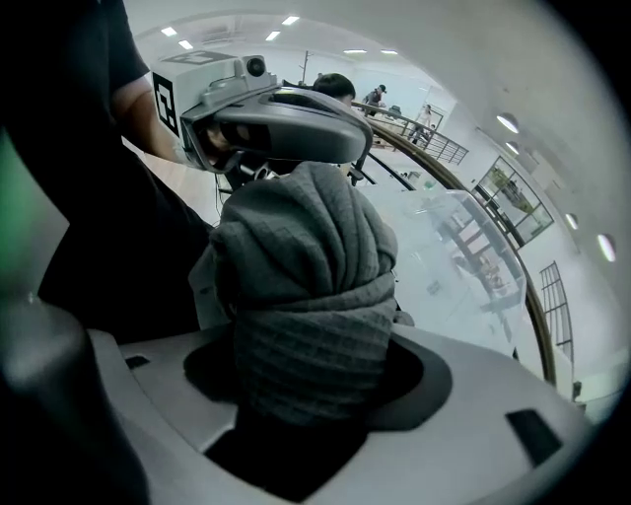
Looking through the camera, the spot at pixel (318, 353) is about 0.08 metres away.
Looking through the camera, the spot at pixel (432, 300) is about 0.49 metres away.
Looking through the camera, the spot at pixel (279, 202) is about 0.10 metres away.
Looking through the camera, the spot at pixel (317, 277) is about 0.09 metres away.
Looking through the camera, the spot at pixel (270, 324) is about 0.08 metres away.
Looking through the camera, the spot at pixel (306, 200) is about 0.10 metres away.
